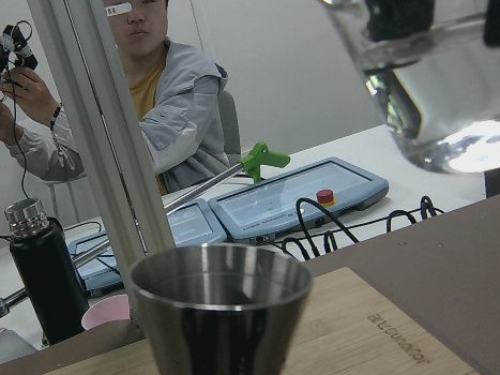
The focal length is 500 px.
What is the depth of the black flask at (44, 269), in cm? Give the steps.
Actual span ~ 6.7 cm
Endpoints: (22, 278), (70, 259)
Span in the image = sqrt((70 - 22)**2 + (278 - 259)**2) = 52 px
Distance from the camera = focal length * actual span / span in the image = 500 * 6.7 / 52 = 64.4 cm
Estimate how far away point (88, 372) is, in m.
0.46
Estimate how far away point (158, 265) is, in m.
0.25
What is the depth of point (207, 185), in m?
0.96
